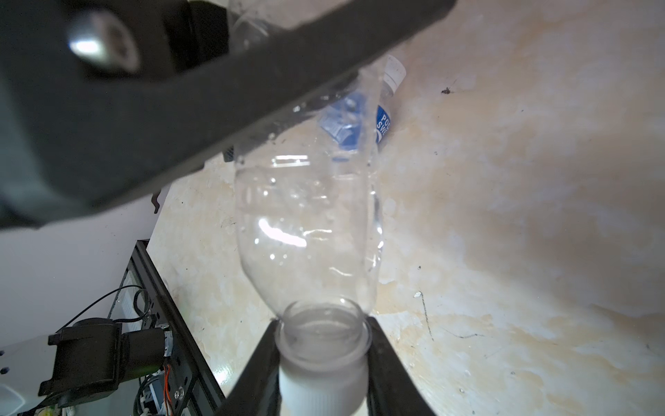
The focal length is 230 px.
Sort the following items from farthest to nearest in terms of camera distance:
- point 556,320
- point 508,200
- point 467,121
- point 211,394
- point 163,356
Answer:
point 163,356 > point 211,394 > point 467,121 > point 508,200 > point 556,320

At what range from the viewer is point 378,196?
0.796ft

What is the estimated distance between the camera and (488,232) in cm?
18.2

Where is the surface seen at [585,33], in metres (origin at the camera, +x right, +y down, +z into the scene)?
(0.198, -0.115, 0.175)

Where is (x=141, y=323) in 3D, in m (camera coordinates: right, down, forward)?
(-0.353, 0.230, 0.453)

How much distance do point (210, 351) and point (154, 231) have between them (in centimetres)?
33.9

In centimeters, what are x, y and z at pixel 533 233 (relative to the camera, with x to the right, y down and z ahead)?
(15.2, 2.4, 16.7)

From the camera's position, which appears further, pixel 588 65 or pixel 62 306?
pixel 62 306

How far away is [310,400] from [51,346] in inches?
16.48

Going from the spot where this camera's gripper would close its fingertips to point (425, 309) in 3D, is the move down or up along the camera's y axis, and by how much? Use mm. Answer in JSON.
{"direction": "down", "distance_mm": 38}

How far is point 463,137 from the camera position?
0.682 feet

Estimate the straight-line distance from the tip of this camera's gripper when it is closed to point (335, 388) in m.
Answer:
0.03

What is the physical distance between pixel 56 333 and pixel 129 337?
75 mm

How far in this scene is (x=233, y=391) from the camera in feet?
0.20

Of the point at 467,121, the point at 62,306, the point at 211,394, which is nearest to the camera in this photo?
the point at 467,121

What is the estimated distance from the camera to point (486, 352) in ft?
0.55

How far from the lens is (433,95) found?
0.764 feet

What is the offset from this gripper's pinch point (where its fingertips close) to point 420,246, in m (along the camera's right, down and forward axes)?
(0.089, -0.009, 0.114)

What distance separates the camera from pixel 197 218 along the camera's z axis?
448 millimetres

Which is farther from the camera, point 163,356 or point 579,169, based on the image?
point 163,356

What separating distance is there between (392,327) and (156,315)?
1.450ft

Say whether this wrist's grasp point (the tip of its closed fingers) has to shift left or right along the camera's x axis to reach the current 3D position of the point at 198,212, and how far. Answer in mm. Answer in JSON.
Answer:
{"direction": "left", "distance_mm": 240}

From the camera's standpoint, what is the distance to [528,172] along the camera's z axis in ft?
0.58

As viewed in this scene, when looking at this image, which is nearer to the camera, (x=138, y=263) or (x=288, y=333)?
(x=288, y=333)

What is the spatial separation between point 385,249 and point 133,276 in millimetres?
624

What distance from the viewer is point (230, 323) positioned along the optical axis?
0.33 meters

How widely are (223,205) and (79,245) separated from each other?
0.40 metres
